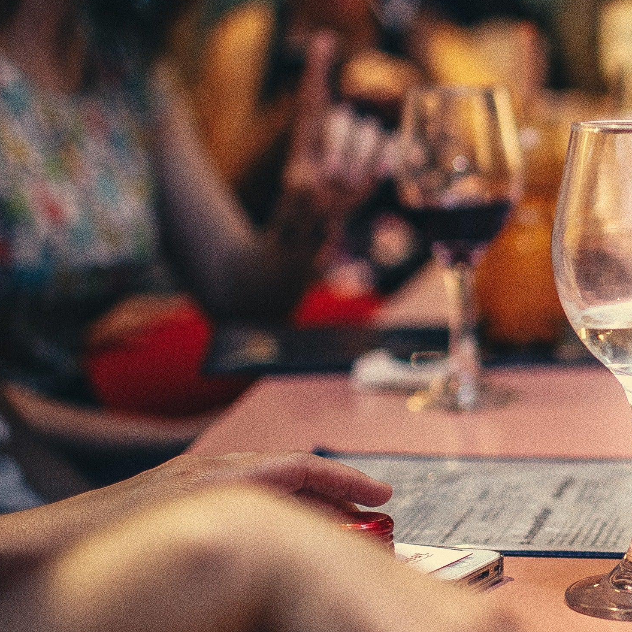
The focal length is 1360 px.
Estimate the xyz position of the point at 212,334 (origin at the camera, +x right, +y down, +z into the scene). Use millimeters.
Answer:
(-151, 26, 2021)

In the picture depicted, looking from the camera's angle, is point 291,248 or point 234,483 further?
point 291,248

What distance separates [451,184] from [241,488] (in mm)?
809

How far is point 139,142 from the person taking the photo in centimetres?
214

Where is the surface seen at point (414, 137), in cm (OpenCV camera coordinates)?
(9, -17, 130)

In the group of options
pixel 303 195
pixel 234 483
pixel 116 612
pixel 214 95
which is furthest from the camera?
pixel 214 95

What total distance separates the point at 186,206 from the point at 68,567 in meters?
1.77

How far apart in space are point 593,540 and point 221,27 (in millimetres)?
2864

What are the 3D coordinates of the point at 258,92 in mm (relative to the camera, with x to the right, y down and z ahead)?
(-139, -543, 3315)

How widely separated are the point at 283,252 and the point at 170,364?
10.8 inches

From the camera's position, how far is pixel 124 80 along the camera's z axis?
2165 millimetres

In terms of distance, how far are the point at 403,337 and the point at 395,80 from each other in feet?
2.25

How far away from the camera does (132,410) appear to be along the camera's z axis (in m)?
1.96

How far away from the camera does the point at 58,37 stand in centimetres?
208

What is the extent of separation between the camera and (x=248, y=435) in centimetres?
111

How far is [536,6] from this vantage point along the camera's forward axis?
18.2 feet

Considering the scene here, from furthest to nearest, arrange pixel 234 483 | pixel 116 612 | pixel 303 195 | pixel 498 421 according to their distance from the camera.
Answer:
pixel 303 195 → pixel 498 421 → pixel 234 483 → pixel 116 612

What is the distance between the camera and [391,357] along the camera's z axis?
4.49 ft

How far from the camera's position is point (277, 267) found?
83.6 inches

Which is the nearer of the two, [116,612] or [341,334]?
[116,612]

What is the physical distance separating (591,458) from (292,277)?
1128mm

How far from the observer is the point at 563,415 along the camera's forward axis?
119cm
